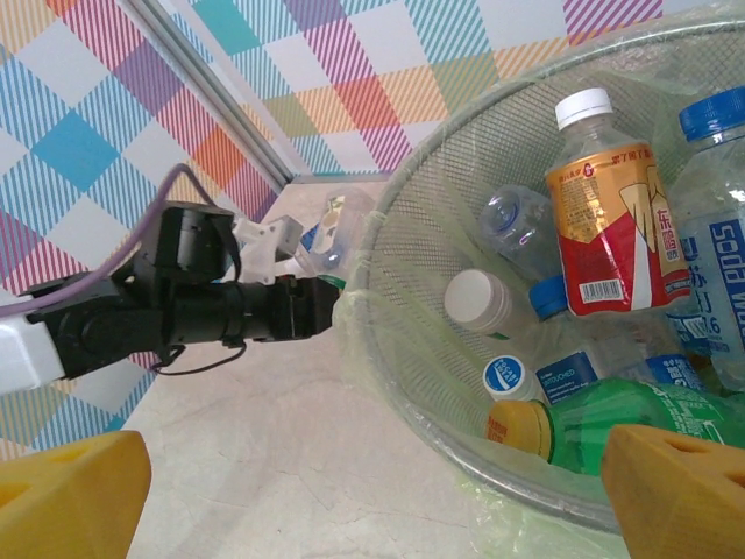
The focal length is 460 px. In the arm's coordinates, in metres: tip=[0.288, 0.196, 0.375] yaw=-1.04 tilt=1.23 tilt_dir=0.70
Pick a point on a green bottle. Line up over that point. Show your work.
Green bottle: pixel (567, 433)
Where the gripper would land: below the picture
Error right in the picture ≈ 0.034 m
Error up in the picture ≈ 0.047 m
Picture right, in the arm's axes = (cos(yaw), sin(yaw)) = (cos(-1.04), sin(-1.04)) = (0.506, -0.862)
Picture up, in the arm's axes = (-sin(yaw), cos(yaw)) = (0.862, 0.506)
Move = error right · picture right + error up · picture up = 0.034 · (0.506, -0.862) + 0.047 · (0.862, 0.506) = (0.058, -0.006) m
Goal = tip + move = (0.288, 0.196) + (0.058, -0.006) = (0.346, 0.190) m
Length of the move = √(0.058² + (-0.006)²) = 0.058 m
Lined up before moving (within 0.02 m)? 0.058 ≥ 0.02, so no
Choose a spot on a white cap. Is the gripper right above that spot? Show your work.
White cap: pixel (586, 104)
Where the gripper would land: below the picture
Error right in the picture ≈ 0.099 m
Error up in the picture ≈ 0.217 m
Picture right, in the arm's axes = (cos(yaw), sin(yaw)) = (cos(-1.04), sin(-1.04)) = (0.506, -0.862)
Picture up, in the arm's axes = (-sin(yaw), cos(yaw)) = (0.862, 0.506)
Move = error right · picture right + error up · picture up = 0.099 · (0.506, -0.862) + 0.217 · (0.862, 0.506) = (0.237, 0.024) m
Goal = tip + move = (0.288, 0.196) + (0.237, 0.024) = (0.525, 0.220) m
Length of the move = √(0.237² + 0.024²) = 0.238 m
Lined up (within 0.02 m)? 0.238 ≥ 0.02, so no
